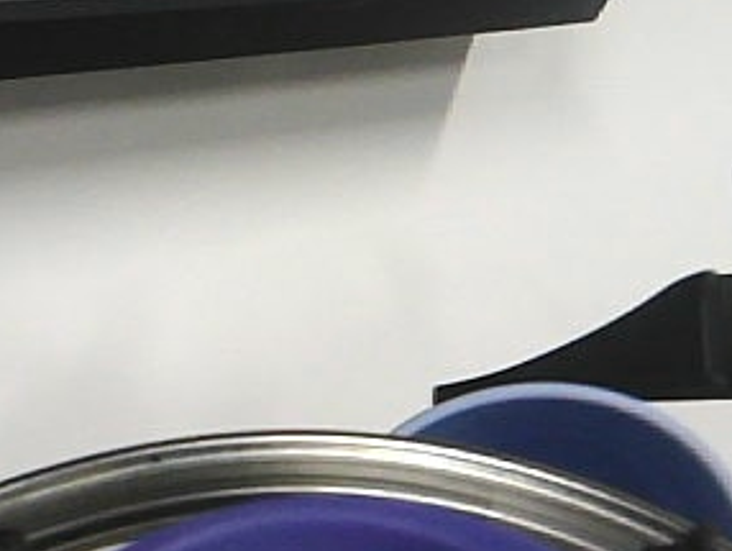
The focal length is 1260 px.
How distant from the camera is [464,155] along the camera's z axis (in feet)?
1.775

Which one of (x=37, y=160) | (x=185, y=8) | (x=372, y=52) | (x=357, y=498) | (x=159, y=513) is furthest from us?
(x=372, y=52)

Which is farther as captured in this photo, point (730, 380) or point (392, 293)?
point (392, 293)

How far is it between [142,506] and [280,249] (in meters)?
0.360

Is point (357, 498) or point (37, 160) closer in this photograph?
point (357, 498)

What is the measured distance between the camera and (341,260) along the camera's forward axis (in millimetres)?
519

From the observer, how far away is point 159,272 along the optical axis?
0.466 meters

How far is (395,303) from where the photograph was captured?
0.544m

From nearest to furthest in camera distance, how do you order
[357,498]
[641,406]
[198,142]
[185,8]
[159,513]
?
[357,498], [159,513], [641,406], [185,8], [198,142]

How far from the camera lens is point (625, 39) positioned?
0.580 meters

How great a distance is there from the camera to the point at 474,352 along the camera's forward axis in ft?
1.914

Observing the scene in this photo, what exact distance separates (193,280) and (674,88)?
0.879ft

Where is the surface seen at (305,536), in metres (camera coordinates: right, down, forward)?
(-0.004, 0.019, 0.090)

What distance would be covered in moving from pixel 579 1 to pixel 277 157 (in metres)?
0.126

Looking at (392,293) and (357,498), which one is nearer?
(357,498)

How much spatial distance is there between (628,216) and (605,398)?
37.7 centimetres

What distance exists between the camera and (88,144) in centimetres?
43.1

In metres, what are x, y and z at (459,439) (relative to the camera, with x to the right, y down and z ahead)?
(0.019, 0.034, 0.261)

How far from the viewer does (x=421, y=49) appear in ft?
1.668

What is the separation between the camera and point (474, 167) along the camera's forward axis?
1.798 feet

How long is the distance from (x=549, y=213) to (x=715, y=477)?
33.9 centimetres

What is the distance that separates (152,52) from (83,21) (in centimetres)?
2.7

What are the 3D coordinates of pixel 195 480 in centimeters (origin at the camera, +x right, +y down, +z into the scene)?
(-1.9, 2.3, 14.2)
